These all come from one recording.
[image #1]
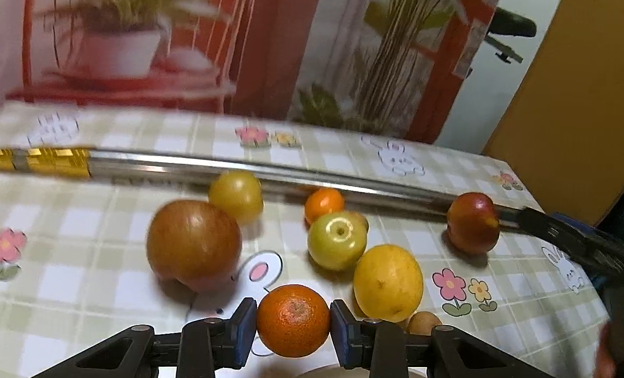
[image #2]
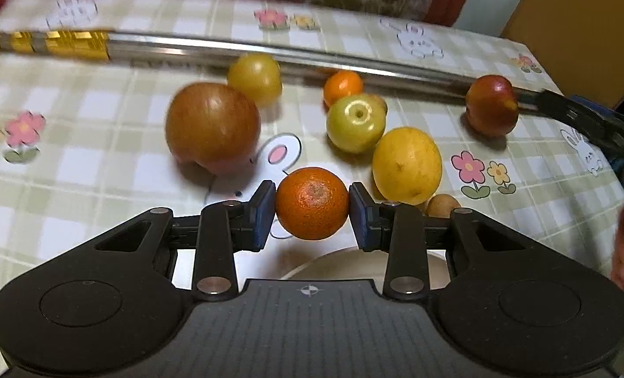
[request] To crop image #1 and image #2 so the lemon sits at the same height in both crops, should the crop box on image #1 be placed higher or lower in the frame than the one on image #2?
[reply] lower
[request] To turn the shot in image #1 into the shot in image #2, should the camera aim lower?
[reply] yes
